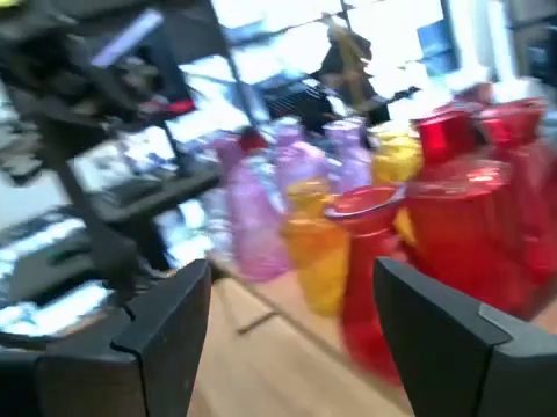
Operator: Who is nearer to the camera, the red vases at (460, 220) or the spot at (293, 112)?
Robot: The red vases at (460, 220).
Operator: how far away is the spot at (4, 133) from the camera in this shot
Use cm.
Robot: 31.2 cm.
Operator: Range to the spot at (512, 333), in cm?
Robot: 6.6 cm.
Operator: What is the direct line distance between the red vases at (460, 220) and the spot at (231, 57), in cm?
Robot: 384.5 cm.
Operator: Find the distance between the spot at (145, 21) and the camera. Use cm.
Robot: 116.9 cm.
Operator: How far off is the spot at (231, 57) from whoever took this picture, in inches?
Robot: 145.7 in.
